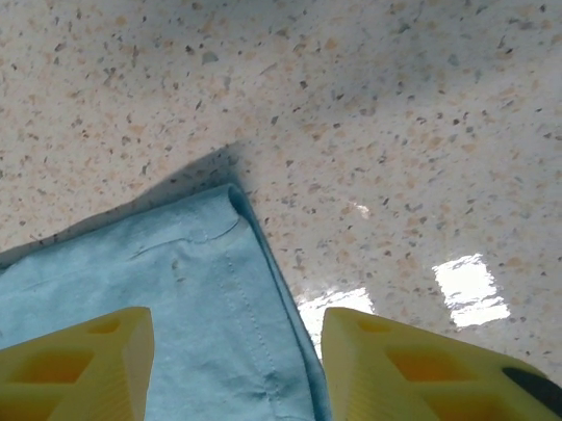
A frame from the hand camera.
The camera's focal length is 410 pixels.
How far must I push the gripper forward so the fingertips line up with the cloth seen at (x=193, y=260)?
(A) 0.027 meters
(B) 0.058 meters
-> B
Estimate how far the cloth sits to the left or right of the gripper tips. I need it in meters.
-> 0.016 meters to the left.
